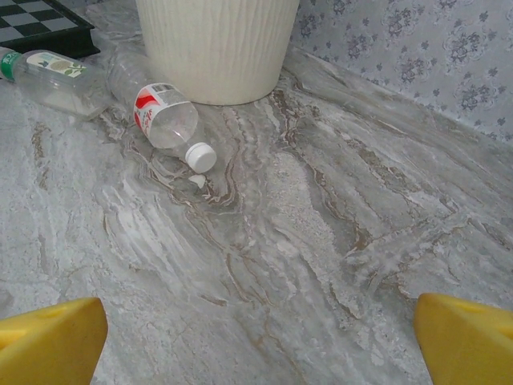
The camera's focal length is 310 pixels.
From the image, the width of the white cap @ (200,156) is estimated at 3.1 centimetres.
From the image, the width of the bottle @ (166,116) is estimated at 6.5 centimetres.
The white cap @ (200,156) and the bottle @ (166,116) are 6.7 centimetres apart.
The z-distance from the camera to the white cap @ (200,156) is 33.7 centimetres.
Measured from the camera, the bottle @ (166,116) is 35.6 centimetres away.
